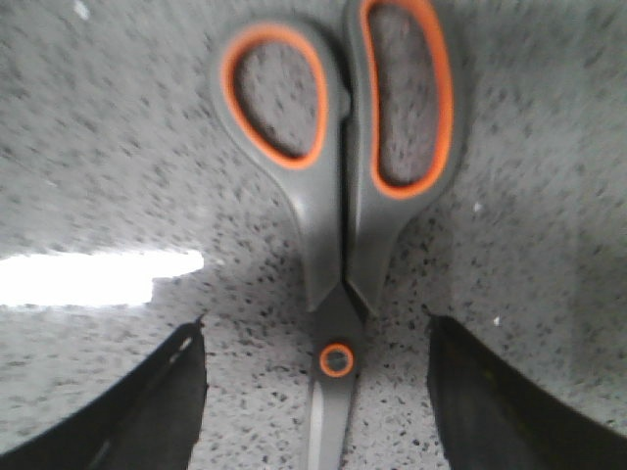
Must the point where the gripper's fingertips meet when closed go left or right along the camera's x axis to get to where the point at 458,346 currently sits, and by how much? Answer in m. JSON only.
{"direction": "right", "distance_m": 0.028}

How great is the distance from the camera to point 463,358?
3.66 inches

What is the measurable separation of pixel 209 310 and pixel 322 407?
48 millimetres

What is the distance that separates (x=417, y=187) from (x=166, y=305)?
0.289 feet

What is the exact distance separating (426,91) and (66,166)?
11.5 centimetres

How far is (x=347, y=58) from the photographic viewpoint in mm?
145

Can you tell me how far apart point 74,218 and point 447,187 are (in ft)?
0.39

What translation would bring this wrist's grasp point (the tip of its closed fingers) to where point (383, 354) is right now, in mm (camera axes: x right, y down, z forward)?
(21, 12, 43)

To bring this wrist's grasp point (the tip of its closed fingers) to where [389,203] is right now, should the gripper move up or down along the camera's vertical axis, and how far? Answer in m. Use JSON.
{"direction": "up", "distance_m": 0.038}

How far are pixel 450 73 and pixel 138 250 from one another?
11.1cm

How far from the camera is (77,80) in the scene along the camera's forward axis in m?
0.15

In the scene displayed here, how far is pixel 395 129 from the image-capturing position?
0.15 metres

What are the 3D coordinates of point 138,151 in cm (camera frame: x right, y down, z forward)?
(-5.6, -2.3, 15.0)

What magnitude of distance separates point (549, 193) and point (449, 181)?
1.51 inches

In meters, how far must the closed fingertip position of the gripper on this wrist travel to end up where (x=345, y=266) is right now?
0.04

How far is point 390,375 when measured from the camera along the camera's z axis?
0.529ft

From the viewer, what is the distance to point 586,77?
6.18 inches

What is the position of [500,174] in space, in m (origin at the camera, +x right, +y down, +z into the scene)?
(0.060, -0.016, 0.158)

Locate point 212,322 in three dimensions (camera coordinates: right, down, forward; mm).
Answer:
(-34, 32, 156)

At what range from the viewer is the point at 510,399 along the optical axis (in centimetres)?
7.9

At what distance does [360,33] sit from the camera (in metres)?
0.14

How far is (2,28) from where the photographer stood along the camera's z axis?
146 millimetres
